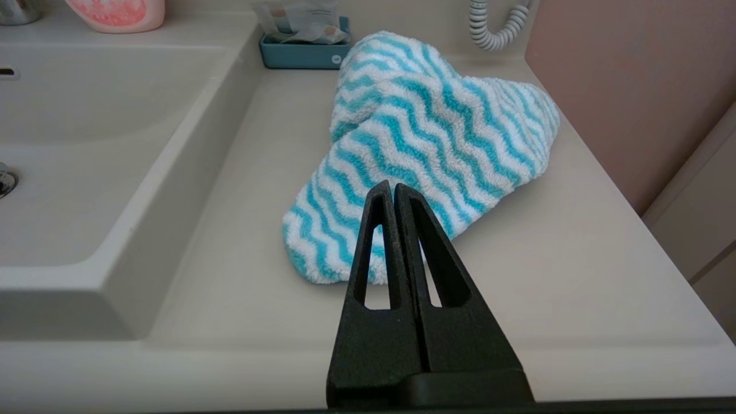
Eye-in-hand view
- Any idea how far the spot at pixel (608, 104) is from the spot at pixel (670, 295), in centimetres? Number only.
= 39.9
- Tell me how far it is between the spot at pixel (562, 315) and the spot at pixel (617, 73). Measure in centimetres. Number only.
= 44.1
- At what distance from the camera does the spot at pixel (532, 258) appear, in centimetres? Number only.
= 27.7
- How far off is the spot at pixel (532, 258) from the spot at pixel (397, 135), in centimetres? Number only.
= 14.0
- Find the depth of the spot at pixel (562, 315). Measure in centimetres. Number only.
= 24.6
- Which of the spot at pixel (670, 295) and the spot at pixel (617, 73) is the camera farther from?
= spot at pixel (617, 73)
